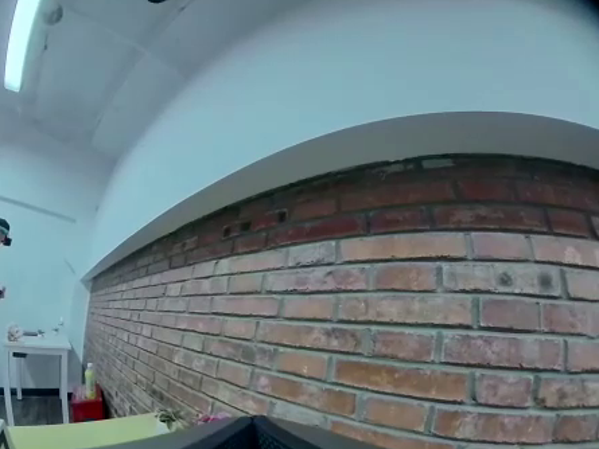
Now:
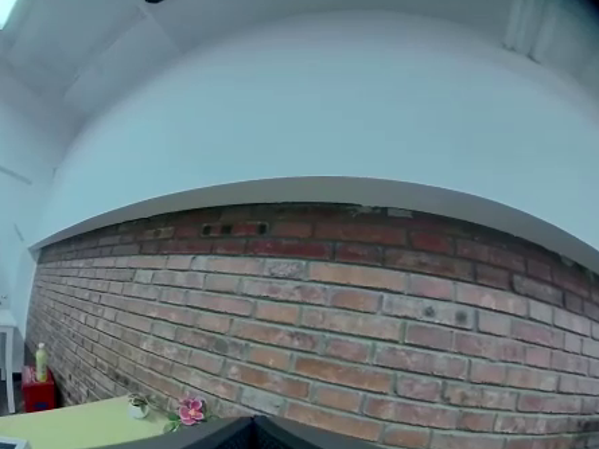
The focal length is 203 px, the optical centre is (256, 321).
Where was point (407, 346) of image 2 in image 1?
[484, 331]
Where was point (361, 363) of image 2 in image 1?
[424, 362]
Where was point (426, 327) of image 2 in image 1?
[504, 301]
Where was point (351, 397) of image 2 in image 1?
[414, 410]
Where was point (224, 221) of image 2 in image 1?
[242, 218]
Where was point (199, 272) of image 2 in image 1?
[223, 275]
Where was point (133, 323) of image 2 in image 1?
[166, 337]
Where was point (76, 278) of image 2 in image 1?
[120, 301]
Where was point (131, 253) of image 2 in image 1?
[162, 269]
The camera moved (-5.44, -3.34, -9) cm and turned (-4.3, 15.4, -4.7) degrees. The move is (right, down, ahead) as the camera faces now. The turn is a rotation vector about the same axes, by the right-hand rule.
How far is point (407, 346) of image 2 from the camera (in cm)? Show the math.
Same point in image 1: (484, 331)
Lens distortion: too large to triangulate
Depth by eye ≈ 39.3 cm
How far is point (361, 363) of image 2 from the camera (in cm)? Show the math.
Same point in image 1: (424, 362)
Lens distortion: too large to triangulate
Depth by eye ≈ 42.4 cm
